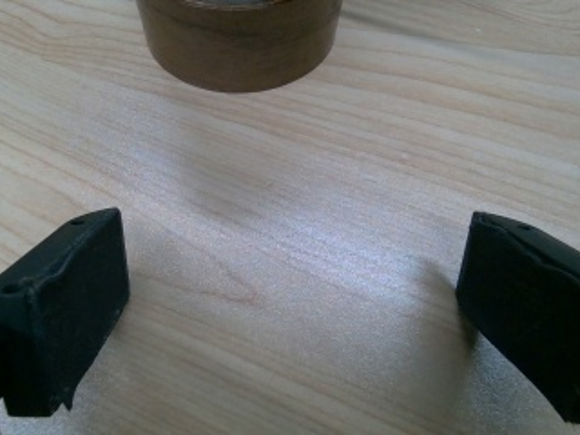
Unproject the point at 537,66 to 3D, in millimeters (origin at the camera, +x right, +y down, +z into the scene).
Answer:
(85, -53, 143)

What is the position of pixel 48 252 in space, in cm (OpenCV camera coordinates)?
(-4.1, 0.6, 6.4)

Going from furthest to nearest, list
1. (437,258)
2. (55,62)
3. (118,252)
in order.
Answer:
(55,62), (437,258), (118,252)

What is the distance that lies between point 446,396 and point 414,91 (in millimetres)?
92

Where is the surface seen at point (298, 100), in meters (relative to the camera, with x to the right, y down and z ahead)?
(0.002, -0.038, 0.129)

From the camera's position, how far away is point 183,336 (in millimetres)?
93

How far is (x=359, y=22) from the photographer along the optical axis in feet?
0.48

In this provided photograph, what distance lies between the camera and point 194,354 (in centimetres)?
9.2

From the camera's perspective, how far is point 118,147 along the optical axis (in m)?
0.12

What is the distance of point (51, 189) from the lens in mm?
108

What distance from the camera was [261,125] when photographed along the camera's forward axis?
0.12m

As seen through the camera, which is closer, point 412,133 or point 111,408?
point 111,408

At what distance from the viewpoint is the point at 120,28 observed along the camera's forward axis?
0.14 metres

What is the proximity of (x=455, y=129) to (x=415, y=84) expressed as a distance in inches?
0.83

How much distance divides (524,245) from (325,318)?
1.79 inches

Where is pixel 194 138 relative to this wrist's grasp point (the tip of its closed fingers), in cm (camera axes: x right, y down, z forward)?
(-2.9, -3.1, 0.7)

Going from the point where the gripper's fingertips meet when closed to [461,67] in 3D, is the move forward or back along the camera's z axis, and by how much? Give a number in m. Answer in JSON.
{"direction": "forward", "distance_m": 0.027}

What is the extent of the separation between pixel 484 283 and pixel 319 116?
2.74 inches

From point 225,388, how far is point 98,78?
107 mm

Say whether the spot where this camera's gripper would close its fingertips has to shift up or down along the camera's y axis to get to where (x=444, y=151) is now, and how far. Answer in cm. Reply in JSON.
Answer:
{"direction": "up", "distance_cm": 2.7}

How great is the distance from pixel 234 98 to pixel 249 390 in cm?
8.7

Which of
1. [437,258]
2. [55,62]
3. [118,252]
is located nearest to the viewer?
[118,252]

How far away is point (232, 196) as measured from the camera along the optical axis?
4.38 inches

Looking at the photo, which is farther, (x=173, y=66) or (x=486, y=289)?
(x=173, y=66)

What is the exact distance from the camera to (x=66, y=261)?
63mm

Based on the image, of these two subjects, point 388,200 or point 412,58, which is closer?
point 388,200

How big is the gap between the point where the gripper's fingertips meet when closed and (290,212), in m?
0.008
